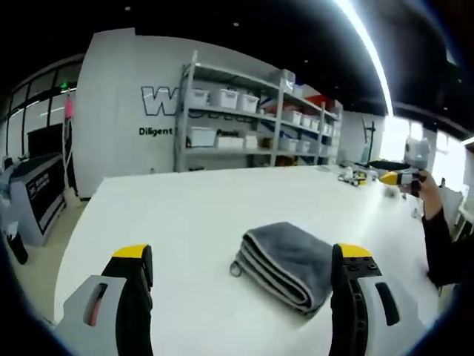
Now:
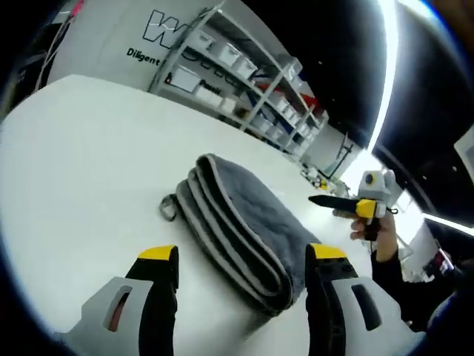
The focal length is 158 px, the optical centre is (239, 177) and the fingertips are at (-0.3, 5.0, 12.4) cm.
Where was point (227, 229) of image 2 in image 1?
[271, 273]
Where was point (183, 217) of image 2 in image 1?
[245, 273]
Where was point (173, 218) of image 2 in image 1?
[239, 274]
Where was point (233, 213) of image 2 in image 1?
[271, 263]
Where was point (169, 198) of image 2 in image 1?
[234, 263]
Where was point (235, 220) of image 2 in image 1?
[273, 267]
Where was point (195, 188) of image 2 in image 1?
[246, 254]
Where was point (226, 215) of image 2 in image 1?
[268, 265]
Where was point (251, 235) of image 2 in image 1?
[284, 273]
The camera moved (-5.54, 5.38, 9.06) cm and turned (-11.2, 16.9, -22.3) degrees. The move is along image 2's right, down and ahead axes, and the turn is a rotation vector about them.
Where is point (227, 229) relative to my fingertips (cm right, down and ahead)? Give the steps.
In image 1: (271, 273)
Lens distortion: significant, but it mostly cancels in the depth
Without the rotation = (271, 273) rotated by (11.2, -16.9, 22.3) degrees = (194, 232)
Shift in x = 194 − 227 = -33 px
Pixels from centre = 194 − 239 = -45 px
Depth = (focal length × move right − pixels from centre × move ahead) ÷ shift = (158 × (-5.54) − (-45) × 9.06) ÷ (-33) = (-875.32 − (-407.7)) ÷ (-33) = -467.62 ÷ (-33) = 14.2 cm
Right of the camera ≈ -1.1 cm
Down from the camera ≈ 4.9 cm
Offset = (right, down, depth) − fingertips = (-1.1, 4.9, 14.2) − (-0.3, 5.0, 12.4) = (-0.8, -0.1, 1.8) cm
Would closing now pinch that exact spot? no
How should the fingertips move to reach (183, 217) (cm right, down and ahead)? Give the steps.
In image 1: (245, 273)
Lens distortion: too large to triangulate
Estimated depth ≈ 17.8 cm
Right of the camera ≈ -6.9 cm
Down from the camera ≈ 4.9 cm
Offset = (right, down, depth) − fingertips = (-6.9, 4.9, 17.8) − (-0.3, 5.0, 12.4) = (-6.6, -0.1, 5.4) cm
Would closing now pinch that exact spot? no
